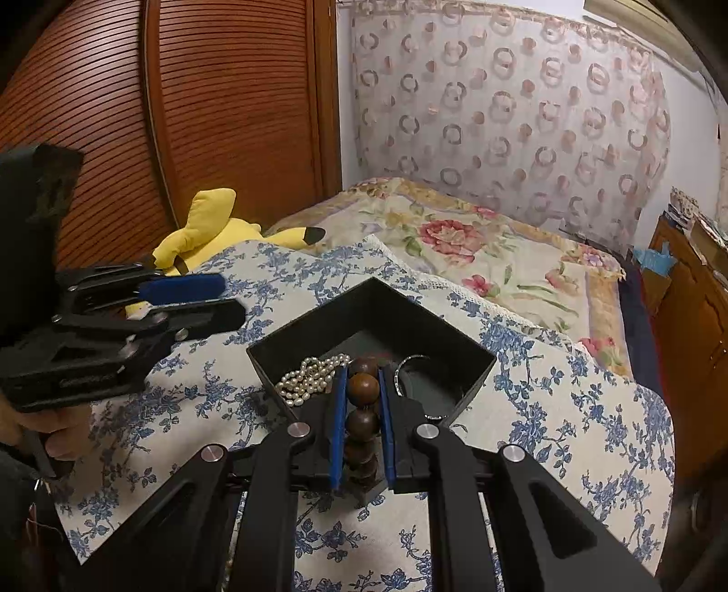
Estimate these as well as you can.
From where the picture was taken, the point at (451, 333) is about 0.20 m away.
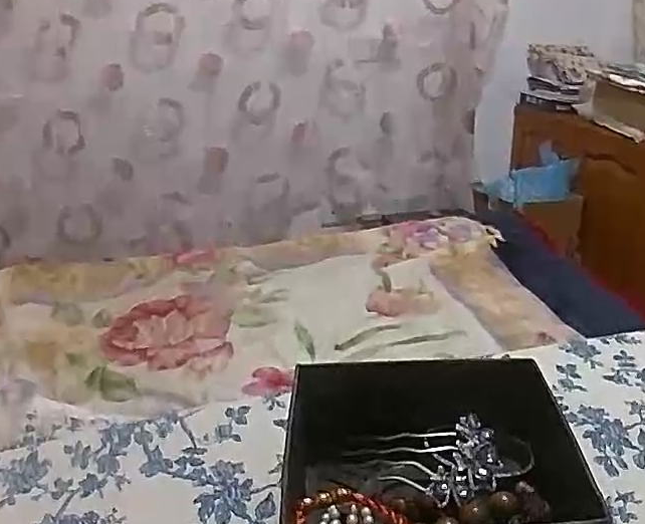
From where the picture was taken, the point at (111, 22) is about 1.82 m away.
